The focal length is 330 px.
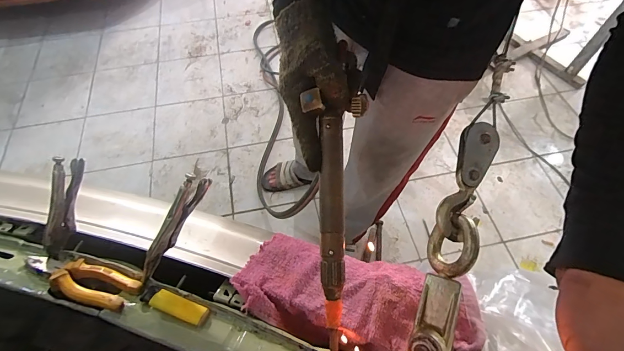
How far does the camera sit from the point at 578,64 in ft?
5.19

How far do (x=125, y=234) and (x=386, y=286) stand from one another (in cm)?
40.2

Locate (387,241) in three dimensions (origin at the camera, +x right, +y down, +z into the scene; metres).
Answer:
(0.267, 0.234, 1.187)

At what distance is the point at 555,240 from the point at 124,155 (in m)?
1.77

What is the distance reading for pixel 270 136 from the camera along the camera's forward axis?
146.3 centimetres

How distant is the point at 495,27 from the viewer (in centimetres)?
42.3

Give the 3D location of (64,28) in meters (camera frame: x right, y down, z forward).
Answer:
(-1.502, -0.891, 2.026)

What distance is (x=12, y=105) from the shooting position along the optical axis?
183.6cm

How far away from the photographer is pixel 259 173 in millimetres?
1347

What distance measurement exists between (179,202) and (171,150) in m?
1.18

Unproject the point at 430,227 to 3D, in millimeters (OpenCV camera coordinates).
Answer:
(439, 191, 1242)

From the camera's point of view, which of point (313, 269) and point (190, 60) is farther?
point (190, 60)

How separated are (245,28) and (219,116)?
687 mm

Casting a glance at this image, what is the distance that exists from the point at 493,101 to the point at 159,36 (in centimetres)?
203.7

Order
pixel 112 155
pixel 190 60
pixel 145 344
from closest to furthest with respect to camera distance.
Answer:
pixel 145 344
pixel 112 155
pixel 190 60

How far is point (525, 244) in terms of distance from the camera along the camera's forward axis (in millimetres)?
1202

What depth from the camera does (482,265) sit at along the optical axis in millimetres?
1156

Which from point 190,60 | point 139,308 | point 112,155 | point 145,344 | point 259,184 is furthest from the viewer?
point 190,60

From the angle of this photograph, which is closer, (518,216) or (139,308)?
(139,308)

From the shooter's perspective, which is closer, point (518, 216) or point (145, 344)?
point (145, 344)

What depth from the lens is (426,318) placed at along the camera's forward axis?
350mm

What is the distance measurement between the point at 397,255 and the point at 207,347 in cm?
90.3

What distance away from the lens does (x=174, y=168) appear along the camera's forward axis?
141.0 centimetres
